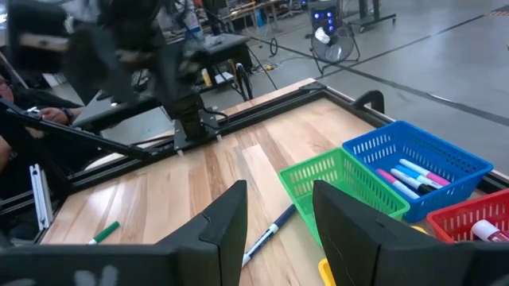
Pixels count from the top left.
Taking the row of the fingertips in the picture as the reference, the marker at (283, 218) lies below it.
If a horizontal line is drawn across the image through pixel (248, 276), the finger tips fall above it.
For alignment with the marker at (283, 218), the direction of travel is right.
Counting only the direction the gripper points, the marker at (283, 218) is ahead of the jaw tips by 22.5cm.
